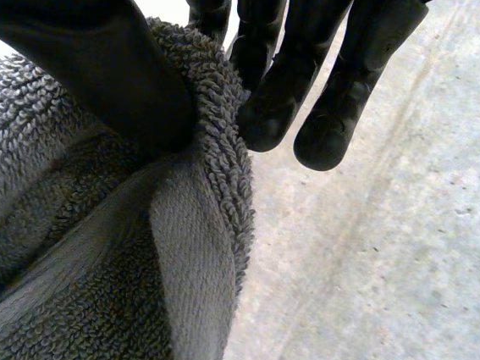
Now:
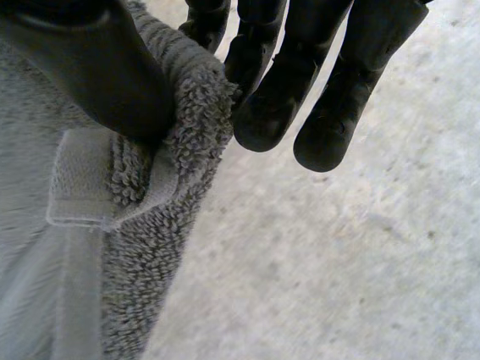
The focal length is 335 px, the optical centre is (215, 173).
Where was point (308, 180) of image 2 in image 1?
[451, 213]
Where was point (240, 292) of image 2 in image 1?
[409, 320]
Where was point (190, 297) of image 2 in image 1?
[363, 327]
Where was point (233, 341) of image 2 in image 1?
out of view
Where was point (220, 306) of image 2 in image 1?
[393, 333]
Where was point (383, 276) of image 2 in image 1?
out of view
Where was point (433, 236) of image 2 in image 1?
out of view
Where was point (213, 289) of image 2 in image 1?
[383, 319]
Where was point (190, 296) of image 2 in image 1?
[363, 327]
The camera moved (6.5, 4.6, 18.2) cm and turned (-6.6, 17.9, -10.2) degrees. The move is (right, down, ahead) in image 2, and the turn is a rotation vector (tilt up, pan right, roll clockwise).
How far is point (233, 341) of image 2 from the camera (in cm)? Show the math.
Match in image 1: out of view, so can't triangulate
Depth ≈ 53.3 cm
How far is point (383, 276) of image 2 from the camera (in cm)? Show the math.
Match in image 1: out of view, so can't triangulate
Depth ≈ 51.7 cm
